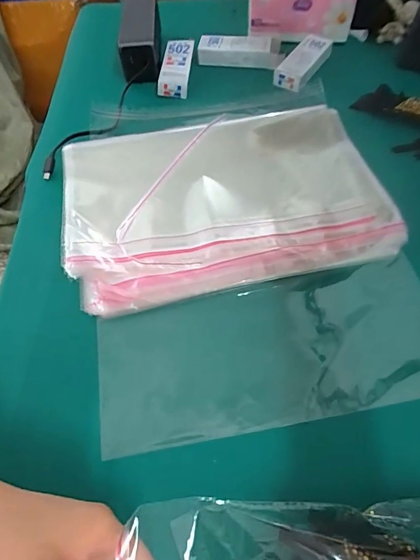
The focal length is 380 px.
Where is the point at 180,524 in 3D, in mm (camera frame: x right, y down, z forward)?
(-16, 135, 210)

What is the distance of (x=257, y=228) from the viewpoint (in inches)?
14.88

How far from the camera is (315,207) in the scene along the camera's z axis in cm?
38.7

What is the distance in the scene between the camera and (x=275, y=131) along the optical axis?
45.0 cm

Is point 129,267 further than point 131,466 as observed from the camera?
Yes

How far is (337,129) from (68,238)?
316 millimetres

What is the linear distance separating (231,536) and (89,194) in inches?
12.70

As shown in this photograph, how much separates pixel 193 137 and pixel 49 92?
4.590 ft

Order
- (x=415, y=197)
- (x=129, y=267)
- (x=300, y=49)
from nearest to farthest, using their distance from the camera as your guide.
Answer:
(x=129, y=267)
(x=415, y=197)
(x=300, y=49)

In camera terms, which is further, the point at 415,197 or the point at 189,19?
the point at 189,19

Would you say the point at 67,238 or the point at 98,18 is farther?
the point at 98,18

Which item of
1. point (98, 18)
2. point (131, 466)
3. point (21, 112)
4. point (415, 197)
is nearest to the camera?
point (131, 466)

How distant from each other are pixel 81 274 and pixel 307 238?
217mm

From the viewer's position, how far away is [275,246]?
1.202ft

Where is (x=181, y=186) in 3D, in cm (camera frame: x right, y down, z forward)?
(-3.1, -10.2, 41.4)

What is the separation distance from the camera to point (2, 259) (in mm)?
1318

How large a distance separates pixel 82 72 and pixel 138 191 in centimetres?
40.3

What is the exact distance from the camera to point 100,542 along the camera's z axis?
0.628ft

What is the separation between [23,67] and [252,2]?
133.6cm

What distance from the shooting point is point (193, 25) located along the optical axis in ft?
2.387

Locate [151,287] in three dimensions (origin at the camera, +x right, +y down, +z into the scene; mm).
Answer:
(-54, 7, 350)

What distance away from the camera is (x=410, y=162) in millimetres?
441

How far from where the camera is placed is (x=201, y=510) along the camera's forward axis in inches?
8.47
